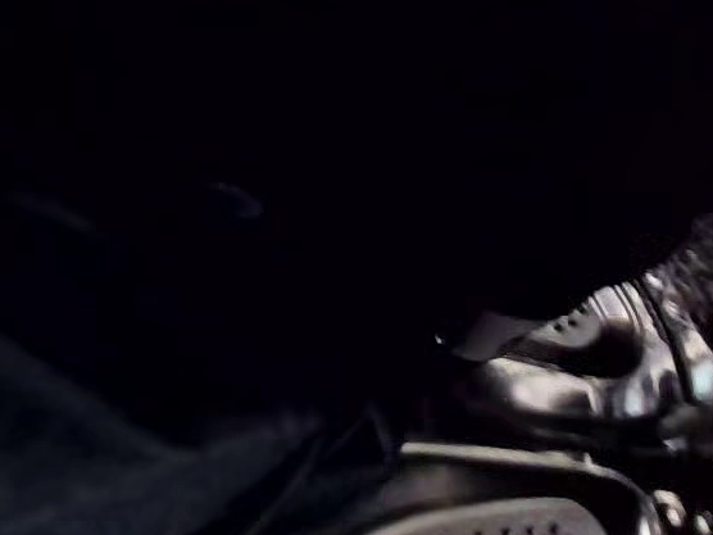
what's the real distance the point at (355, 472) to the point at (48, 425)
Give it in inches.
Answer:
about 3.5 in
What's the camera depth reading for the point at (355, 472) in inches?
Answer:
about 5.2 in
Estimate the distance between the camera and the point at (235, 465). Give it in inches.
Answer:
about 4.3 in
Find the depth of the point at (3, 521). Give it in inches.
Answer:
about 3.3 in
